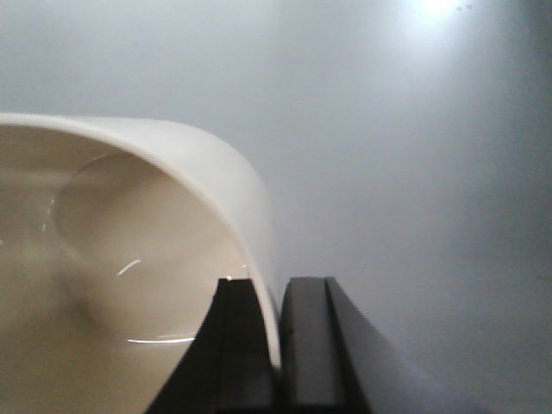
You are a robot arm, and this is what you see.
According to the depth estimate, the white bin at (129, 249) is 7 inches from the camera.
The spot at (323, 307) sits 4 inches from the camera.
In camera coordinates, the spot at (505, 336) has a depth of 42 inches.
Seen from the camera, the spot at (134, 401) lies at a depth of 6 inches.
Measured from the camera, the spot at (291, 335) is 3 inches away.
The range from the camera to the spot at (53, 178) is 6 inches.
